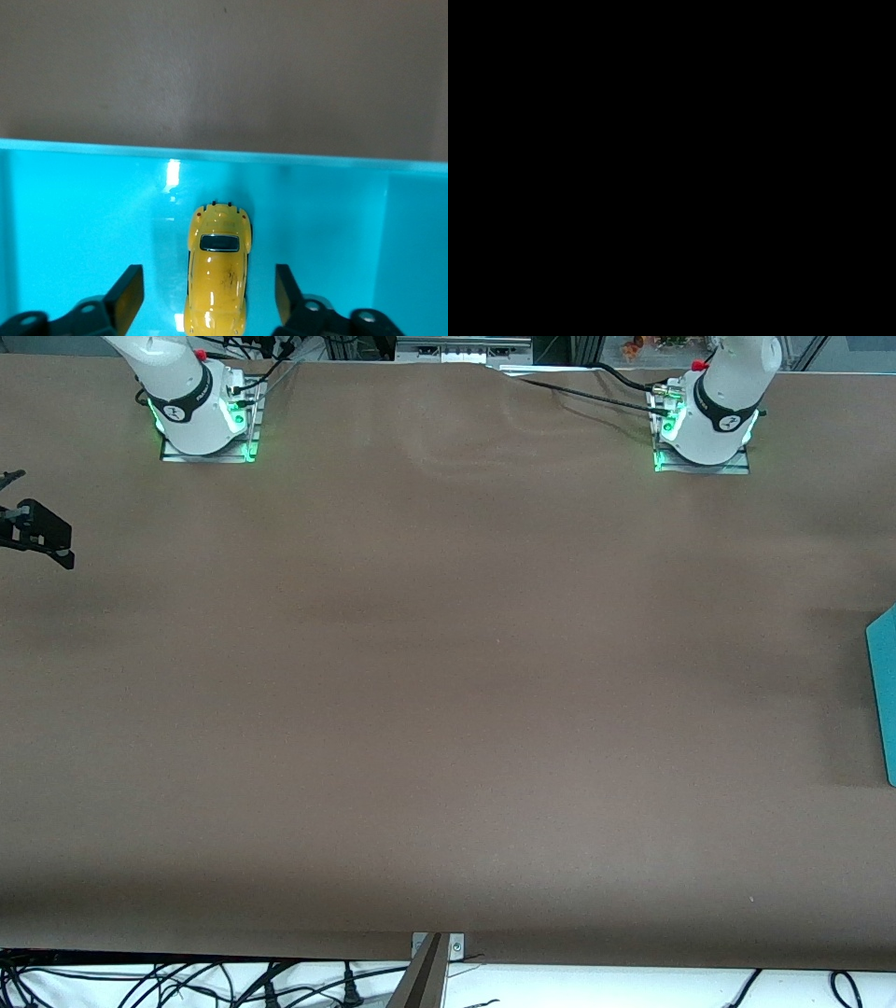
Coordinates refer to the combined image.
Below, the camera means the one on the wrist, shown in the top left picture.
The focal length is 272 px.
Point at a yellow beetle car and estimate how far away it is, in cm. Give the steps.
Position in the image: (218, 276)
Endpoints: (188, 267), (247, 271)
Size in pixels = √((247 - 188)² + (271 - 267)²) = 59 px
True size ≈ 3.7 cm
Distance from the camera = focal length × true size / size in pixels = 272 × 3.7 / 59 = 17.1 cm
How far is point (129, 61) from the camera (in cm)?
19.3
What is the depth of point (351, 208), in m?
0.203
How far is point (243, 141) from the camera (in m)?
0.199
